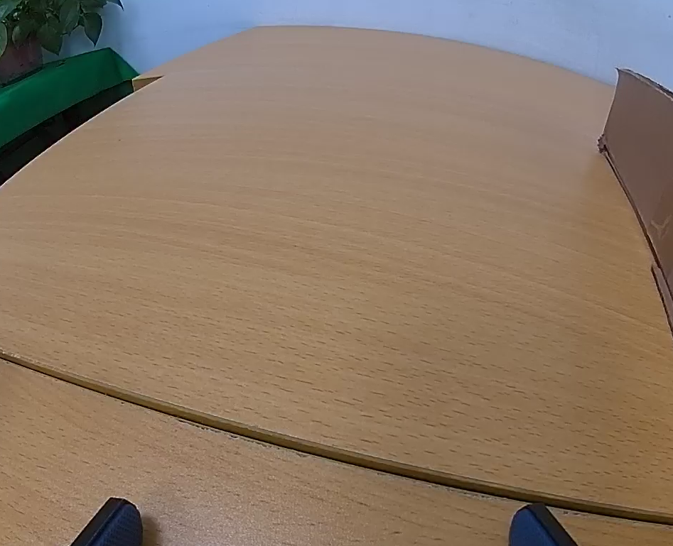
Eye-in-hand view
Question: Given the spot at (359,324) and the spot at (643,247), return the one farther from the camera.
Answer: the spot at (643,247)

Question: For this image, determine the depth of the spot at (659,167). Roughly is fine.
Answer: That's 21 cm.

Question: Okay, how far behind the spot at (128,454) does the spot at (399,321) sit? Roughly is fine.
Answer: Roughly 4 cm farther from the camera.

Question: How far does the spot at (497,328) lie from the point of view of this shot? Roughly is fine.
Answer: The camera is 15 cm from the spot at (497,328).

